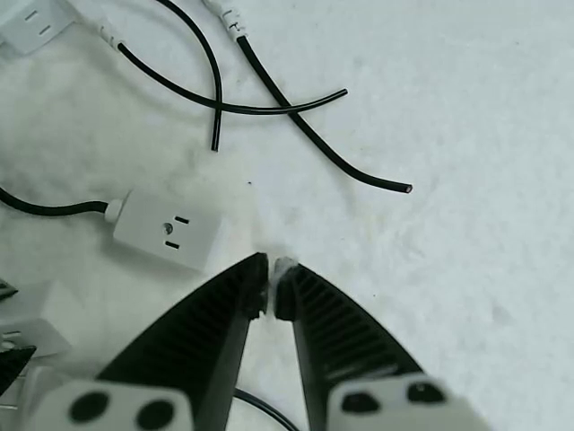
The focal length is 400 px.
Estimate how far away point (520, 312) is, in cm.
20.3
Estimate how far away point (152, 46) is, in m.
0.218
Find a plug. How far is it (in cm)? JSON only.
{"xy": [178, 233], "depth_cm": 18.2}
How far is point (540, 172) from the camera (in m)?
0.216
